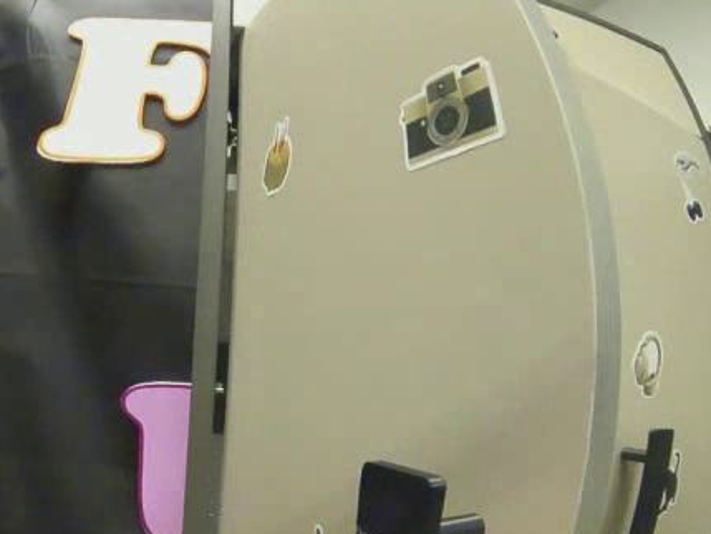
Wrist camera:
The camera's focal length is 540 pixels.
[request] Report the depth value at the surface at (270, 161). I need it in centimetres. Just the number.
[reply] 31.8
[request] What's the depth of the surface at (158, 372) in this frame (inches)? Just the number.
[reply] 24.2
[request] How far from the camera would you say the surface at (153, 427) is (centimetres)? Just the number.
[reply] 59.6
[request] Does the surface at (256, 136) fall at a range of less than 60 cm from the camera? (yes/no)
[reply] yes
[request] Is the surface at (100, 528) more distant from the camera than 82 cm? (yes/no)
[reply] no
